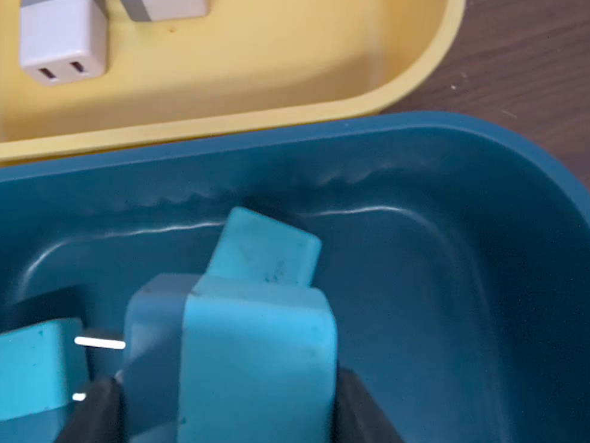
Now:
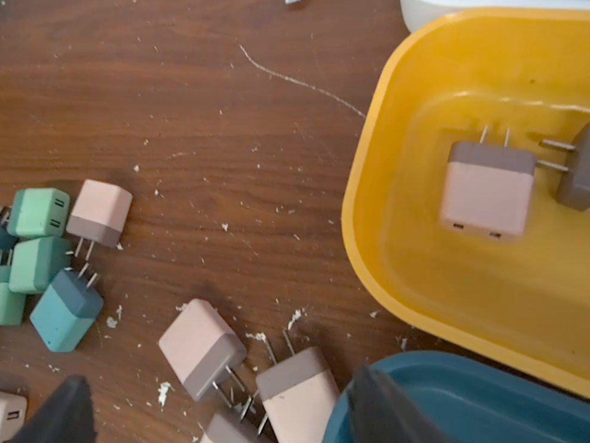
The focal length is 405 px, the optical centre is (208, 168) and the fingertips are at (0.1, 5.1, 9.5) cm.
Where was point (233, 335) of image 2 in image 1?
out of view
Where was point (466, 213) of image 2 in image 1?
[40, 53]
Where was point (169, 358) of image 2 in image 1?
out of view
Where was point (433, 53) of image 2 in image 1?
out of view
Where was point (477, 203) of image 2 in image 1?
[48, 40]
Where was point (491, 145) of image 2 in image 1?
out of view
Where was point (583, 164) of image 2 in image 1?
out of view
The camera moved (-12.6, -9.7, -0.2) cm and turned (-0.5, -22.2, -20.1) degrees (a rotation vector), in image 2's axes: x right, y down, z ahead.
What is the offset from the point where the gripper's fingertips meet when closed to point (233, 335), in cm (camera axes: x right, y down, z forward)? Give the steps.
Same point in image 1: out of view, so can't triangulate
Estimated depth ≈ 27.5 cm
Right of the camera ≈ 1.7 cm
Down from the camera ≈ 10.5 cm
Offset = (right, down, depth) - fingertips = (1.7, 10.5, 27.5) - (0.1, 5.1, 9.5) = (1.6, 5.4, 18.0) cm
If I closed now, would that point be between the fingertips? no
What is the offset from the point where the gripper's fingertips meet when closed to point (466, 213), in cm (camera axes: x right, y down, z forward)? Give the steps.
Same point in image 1: (40, 53)
Lens distortion: small
With the camera's turn undone = (40, 53) rotated by (0.5, 22.2, 20.1) degrees = (249, 35)
Disparity in x = 249 - 466 = -217 px
Pixels from centre = 249 - 208 = 41 px
Depth = (focal length × move right - pixels from centre × move ahead) / disparity = (405 × (-12.6) - 41 × (-0.2)) / (-217) = (-5103 - (-8.2)) / (-217) = -5094.8 / (-217) = 23.5 cm
Right of the camera ≈ 14.9 cm
Down from the camera ≈ 2.4 cm
Offset = (right, down, depth) - fingertips = (14.9, 2.4, 23.5) - (0.1, 5.1, 9.5) = (14.8, -2.7, 14.0) cm
If I closed now, would that point be between the fingertips? no
